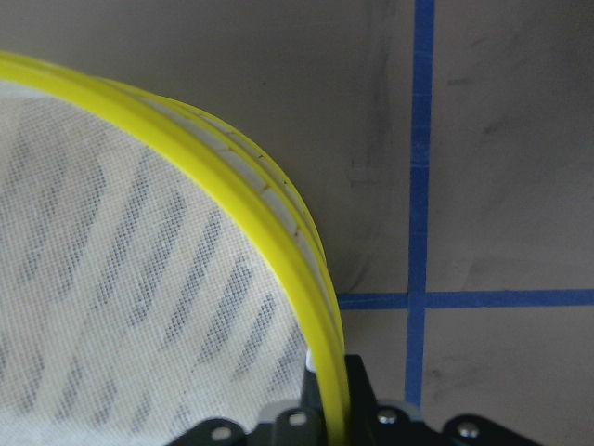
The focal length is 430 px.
Operator: I need to know which is nearer the camera, pixel (472, 404) or pixel (117, 167).
Robot: Pixel (117, 167).
Operator: Which is the far one, pixel (441, 80) or pixel (116, 169)?
Robot: Pixel (441, 80).
Operator: Which is the closer of the two, pixel (138, 182) or pixel (486, 59)?
Robot: Pixel (138, 182).
Operator: What's the depth of pixel (464, 19) in this frame? No need to be exact.
Robot: 22 cm.
